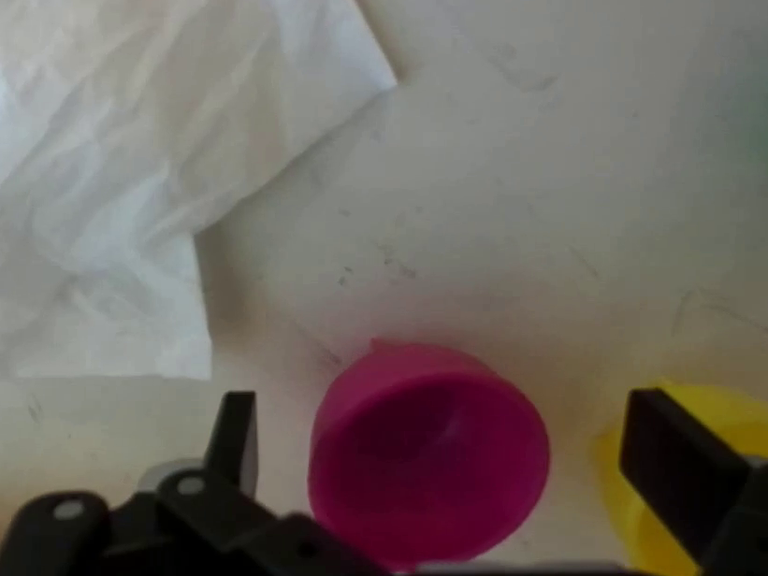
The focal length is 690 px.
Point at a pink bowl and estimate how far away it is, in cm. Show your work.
Pixel: (428, 439)
Edges: (325, 395), (522, 521)
Size in pixels = sqrt((522 - 325)^2 + (521 - 395)^2) = 234 px
Actual size: about 6.2 cm
Distance = focal length * actual size / size in pixels = 690 * 6.2 / 234 = 18.3 cm
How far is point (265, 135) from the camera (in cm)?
15.1
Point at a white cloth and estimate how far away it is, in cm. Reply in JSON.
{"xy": [37, 123], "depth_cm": 12.9}
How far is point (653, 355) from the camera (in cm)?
19.8
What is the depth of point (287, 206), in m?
0.166
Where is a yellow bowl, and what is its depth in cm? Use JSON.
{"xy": [765, 432], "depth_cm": 17.4}
